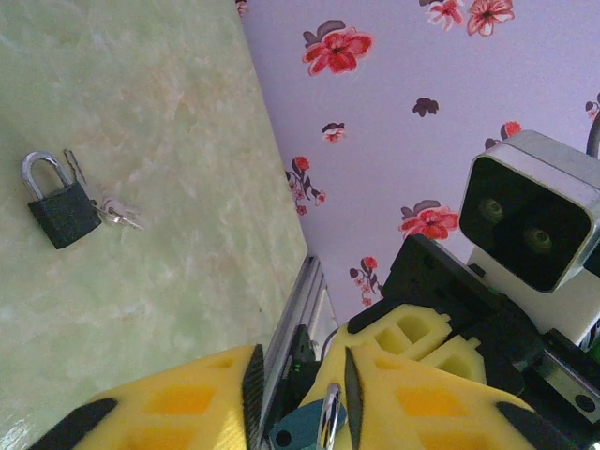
left/right shift for the small black padlock: Left by 13.2 centimeters.
fingertip approach offset of the small black padlock: 10.6 centimeters.
